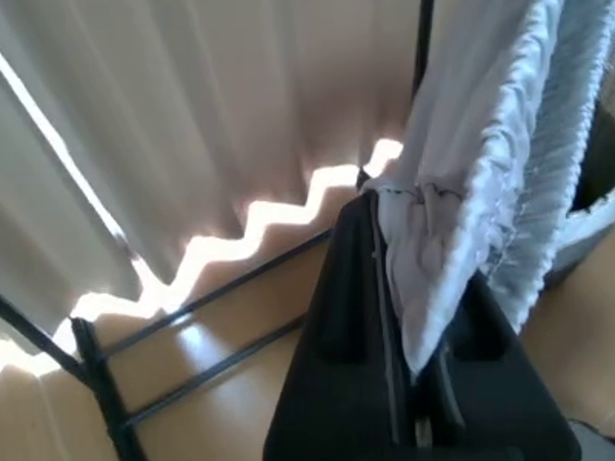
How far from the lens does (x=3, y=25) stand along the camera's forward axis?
0.655 meters

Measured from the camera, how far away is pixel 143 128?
879 millimetres

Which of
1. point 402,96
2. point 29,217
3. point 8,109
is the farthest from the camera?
point 402,96

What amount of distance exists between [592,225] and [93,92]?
789 millimetres

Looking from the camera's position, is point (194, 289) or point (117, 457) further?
point (194, 289)

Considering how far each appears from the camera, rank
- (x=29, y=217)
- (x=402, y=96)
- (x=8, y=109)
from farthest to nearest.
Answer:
(x=402, y=96), (x=29, y=217), (x=8, y=109)

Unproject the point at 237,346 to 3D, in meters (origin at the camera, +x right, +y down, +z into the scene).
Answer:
(-0.144, 0.244, 1.074)

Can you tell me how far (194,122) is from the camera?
91.1 centimetres

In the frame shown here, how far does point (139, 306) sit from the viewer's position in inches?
44.60

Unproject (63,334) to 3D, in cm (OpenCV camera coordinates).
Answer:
(-50.4, 21.6, 108.9)

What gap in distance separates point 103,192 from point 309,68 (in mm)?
443

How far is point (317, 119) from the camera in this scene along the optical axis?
1.075m

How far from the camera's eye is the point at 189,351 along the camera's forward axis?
3.526 ft

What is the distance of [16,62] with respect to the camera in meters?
0.694

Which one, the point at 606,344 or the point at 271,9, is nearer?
the point at 271,9

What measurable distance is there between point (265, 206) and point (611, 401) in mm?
844

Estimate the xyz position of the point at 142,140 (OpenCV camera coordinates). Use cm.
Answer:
(-28.3, -15.7, 89.5)

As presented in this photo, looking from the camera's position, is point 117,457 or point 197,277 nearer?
point 117,457

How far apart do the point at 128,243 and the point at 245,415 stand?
410 mm

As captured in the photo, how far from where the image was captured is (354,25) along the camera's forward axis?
0.946 metres

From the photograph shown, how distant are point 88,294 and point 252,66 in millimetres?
596

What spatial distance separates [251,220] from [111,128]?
1.387ft

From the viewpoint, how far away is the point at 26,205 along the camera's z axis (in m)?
0.882
